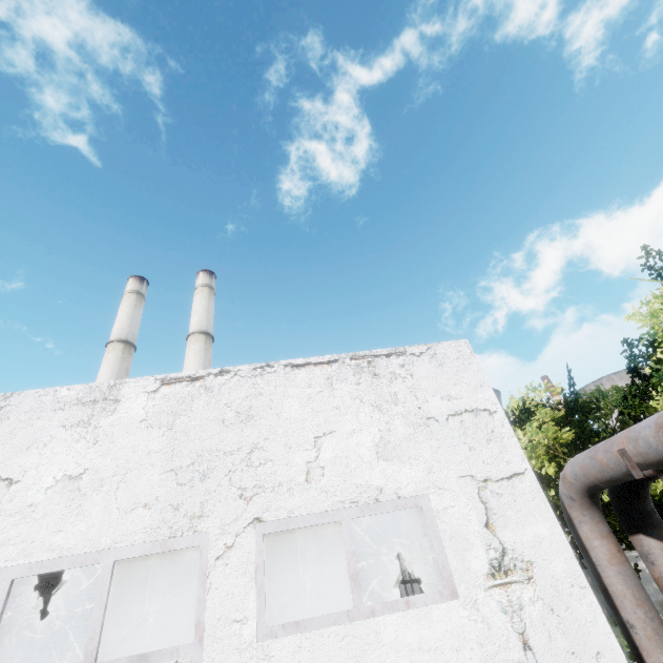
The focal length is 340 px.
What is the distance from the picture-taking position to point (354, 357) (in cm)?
682

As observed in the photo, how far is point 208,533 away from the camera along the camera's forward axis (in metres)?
4.92

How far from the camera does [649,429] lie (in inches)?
168

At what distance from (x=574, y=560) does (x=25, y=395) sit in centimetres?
939

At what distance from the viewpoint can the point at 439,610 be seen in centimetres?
442

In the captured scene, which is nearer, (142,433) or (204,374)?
(142,433)

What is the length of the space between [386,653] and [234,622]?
195 cm

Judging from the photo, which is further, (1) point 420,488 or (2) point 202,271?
(2) point 202,271

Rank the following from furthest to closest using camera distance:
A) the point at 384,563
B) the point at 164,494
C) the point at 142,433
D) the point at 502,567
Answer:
the point at 384,563, the point at 142,433, the point at 164,494, the point at 502,567

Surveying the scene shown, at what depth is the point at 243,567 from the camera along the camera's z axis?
4.65 meters

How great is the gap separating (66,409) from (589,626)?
28.3 ft

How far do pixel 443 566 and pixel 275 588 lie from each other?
18654 millimetres

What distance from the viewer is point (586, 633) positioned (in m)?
4.32

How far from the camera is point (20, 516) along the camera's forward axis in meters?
4.96

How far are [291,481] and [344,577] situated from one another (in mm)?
18323

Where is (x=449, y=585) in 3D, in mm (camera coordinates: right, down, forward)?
(1630, 3531, 4611)

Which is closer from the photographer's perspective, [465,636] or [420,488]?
[465,636]

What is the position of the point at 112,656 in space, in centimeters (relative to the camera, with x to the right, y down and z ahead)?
(-693, 1034, 1062)

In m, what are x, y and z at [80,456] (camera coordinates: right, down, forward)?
(-4.10, 2.06, 5.50)

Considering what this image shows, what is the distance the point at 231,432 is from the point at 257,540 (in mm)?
1727

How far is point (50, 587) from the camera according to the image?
61.2 ft

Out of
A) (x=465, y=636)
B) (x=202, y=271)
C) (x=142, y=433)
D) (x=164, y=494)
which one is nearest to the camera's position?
(x=465, y=636)

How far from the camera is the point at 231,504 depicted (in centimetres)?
512
